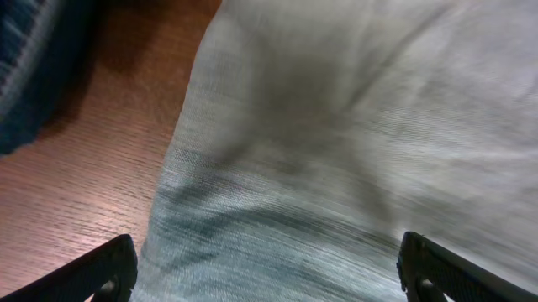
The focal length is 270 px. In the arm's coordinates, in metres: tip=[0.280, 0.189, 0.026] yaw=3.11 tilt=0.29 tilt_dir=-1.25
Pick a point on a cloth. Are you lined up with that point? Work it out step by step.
Cloth: at (269, 281)
Going straight down, the gripper lands at: (269, 238)
Error right in the picture: about 0.001 m
Error up in the picture: about -0.016 m
Picture right, in the arm's axes = (cos(yaw), sin(yaw)) = (cos(3.11), sin(3.11)) = (-1.000, 0.032)
Picture up, in the arm's axes = (-sin(yaw), cos(yaw)) = (-0.032, -1.000)
Move = error right * picture right + error up * picture up = 0.001 * (-1.000, 0.032) + (-0.016) * (-0.032, -1.000) = (0.000, 0.016) m
Goal = tip + move = (0.280, 0.189) + (0.000, 0.016) = (0.280, 0.205) m
Distance to move = sqrt(0.000^2 + 0.016^2) = 0.016 m
Lined up (within 0.02 m)? 0.016 < 0.02, so yes
